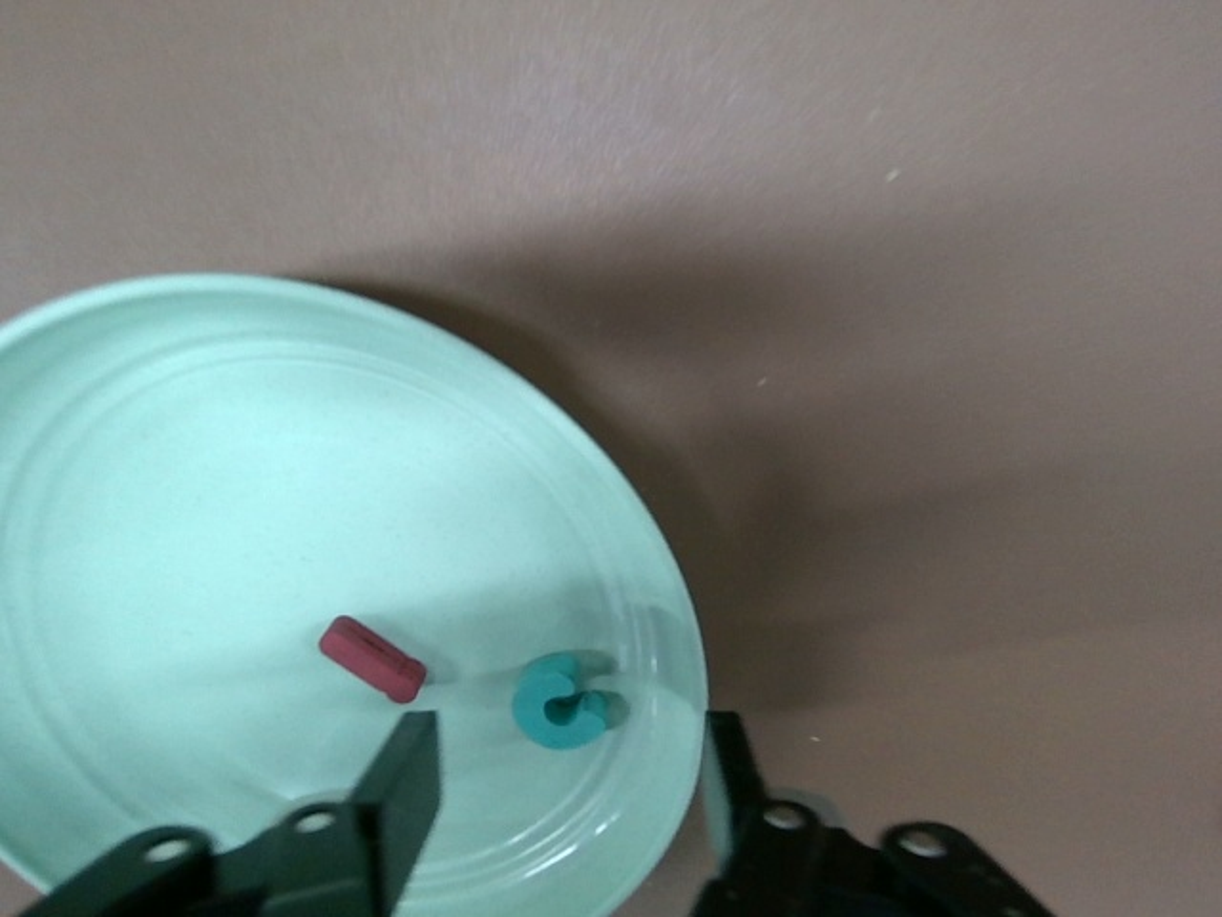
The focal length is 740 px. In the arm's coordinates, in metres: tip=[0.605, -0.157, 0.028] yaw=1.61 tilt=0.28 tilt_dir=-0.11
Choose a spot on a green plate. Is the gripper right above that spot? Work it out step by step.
Green plate: at (249, 459)
Where the gripper would land: (578, 687)
Offset right in the image ≈ -0.075 m
Offset up in the image ≈ 0.059 m
Image right, in the arm's axes = (cos(yaw), sin(yaw)) = (cos(1.61), sin(1.61)) = (-0.039, 0.999)
Image up, in the arm's axes = (-sin(yaw), cos(yaw)) = (-0.999, -0.039)
Move = offset right × image right + offset up × image up = -0.075 × (-0.039, 0.999) + 0.059 × (-0.999, -0.039) = (-0.056, -0.077) m
Goal = tip + move = (0.605, -0.157) + (-0.056, -0.077) = (0.549, -0.234) m
Distance to move = √((-0.056)² + (-0.077)²) = 0.095 m
Lined up (within 0.02 m)? 0.095 ≥ 0.02, so no
